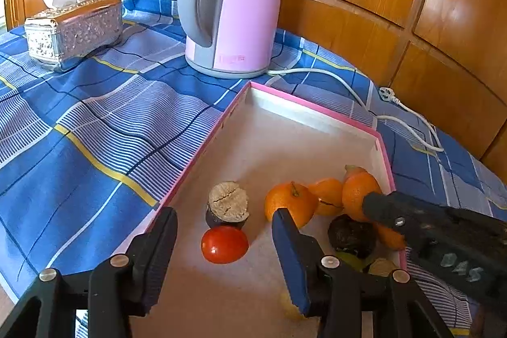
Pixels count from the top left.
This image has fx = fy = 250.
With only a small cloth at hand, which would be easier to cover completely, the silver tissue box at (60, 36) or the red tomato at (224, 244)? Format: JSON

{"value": "the red tomato"}

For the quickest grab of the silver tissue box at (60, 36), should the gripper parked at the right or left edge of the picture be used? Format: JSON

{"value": "left"}

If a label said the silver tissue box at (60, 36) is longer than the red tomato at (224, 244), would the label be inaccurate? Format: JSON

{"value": "no"}

